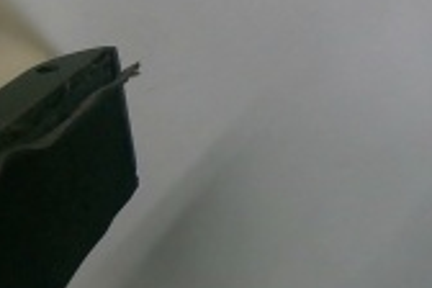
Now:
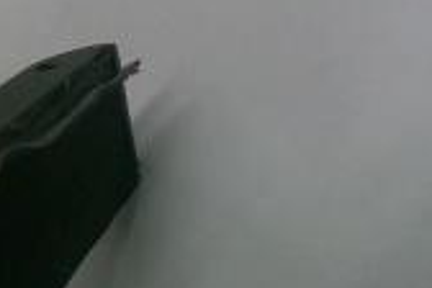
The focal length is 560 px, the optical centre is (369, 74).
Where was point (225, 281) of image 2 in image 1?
out of view
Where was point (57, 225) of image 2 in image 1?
on the gripper
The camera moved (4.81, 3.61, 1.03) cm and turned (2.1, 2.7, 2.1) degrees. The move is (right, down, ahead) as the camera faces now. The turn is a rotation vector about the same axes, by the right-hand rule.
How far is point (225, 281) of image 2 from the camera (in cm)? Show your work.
Same point in image 1: out of view, so can't triangulate
Estimated depth ≈ 9.0 cm
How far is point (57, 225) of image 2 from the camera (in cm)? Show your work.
Same point in image 1: it moves with the camera, so can't triangulate
Estimated depth ≈ 6.7 cm
